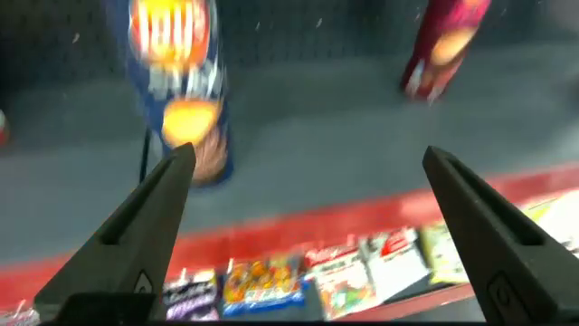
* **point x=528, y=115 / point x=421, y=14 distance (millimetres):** 232
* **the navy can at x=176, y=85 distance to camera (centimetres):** 21.1
